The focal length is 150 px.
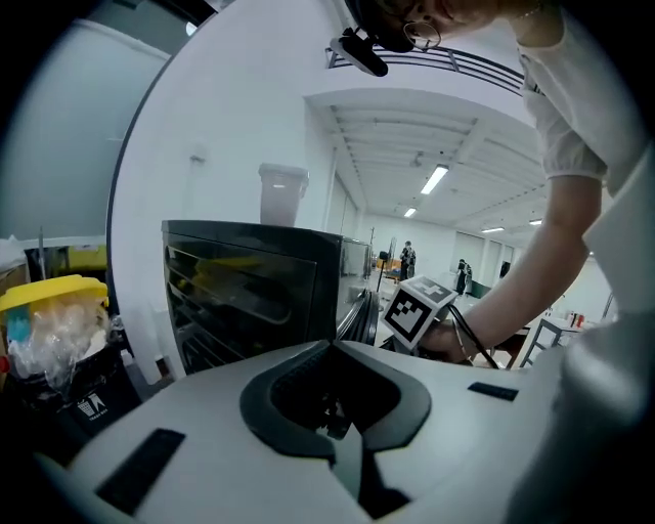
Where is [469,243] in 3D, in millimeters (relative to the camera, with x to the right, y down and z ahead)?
(5091, -751, 4372)

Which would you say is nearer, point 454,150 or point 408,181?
point 454,150

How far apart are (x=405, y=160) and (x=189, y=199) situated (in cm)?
337.3

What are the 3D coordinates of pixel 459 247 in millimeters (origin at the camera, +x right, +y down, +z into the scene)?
(4683, -598, 4510)

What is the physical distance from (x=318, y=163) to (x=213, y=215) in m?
1.64

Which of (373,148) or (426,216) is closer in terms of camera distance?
(373,148)

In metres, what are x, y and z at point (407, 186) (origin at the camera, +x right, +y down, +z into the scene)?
(2.090, -2.016, 3.512)

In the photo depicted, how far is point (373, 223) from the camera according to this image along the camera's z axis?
552.1 centimetres

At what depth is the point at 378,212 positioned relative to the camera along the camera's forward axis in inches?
210.97

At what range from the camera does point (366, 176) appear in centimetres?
357.4

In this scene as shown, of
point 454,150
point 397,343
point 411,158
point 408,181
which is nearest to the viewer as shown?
point 397,343

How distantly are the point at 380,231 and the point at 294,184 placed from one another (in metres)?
5.68

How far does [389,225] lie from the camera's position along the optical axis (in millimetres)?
5343

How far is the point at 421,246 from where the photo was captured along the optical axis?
16.242ft

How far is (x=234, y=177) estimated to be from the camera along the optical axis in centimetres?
85.5

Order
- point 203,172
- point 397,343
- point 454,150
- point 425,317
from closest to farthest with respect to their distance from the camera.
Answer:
point 425,317 → point 397,343 → point 203,172 → point 454,150

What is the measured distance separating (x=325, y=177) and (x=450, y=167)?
221.3 centimetres

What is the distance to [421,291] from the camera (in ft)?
0.60

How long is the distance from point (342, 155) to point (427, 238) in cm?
417.1

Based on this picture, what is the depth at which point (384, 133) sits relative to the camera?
6.363 ft

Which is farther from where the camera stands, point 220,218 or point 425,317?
point 220,218

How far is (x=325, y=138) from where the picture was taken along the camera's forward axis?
1873 mm

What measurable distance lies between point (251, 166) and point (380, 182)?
3699 millimetres
